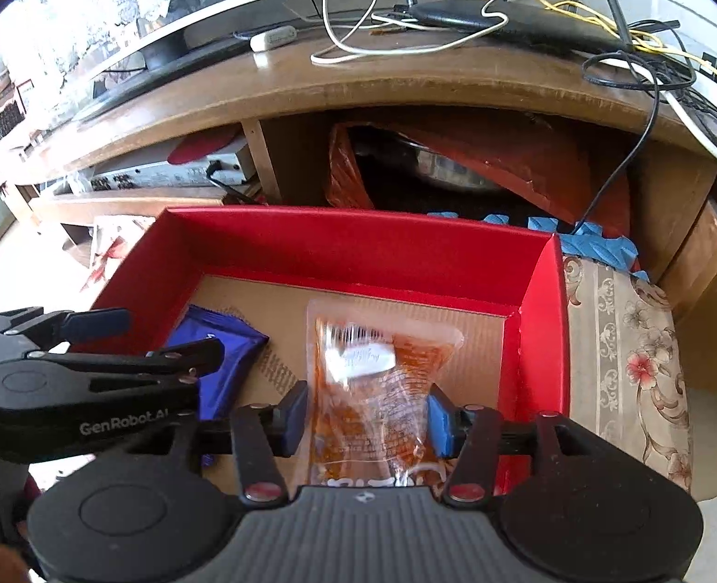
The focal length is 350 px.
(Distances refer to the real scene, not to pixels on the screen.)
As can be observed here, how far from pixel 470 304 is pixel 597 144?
296 mm

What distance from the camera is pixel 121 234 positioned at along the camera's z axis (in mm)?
350

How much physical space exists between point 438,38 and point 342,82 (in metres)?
0.15

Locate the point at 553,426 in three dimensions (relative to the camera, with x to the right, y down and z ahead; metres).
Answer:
(0.051, 0.035, 0.075)

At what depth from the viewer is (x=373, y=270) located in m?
0.23

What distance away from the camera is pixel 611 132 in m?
0.31

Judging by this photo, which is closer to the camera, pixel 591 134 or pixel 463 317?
pixel 463 317

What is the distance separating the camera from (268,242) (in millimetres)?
235

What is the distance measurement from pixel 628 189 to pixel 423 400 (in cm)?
38.0

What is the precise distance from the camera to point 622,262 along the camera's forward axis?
22.7cm

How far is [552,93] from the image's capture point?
0.16 meters

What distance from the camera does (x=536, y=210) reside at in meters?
0.28

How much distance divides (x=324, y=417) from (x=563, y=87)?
231 mm

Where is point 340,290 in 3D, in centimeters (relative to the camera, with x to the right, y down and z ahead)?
(-1.3, -0.1, 24.5)

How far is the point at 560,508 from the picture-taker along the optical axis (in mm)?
44

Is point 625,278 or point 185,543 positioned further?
point 625,278

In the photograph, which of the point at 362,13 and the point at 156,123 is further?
the point at 362,13
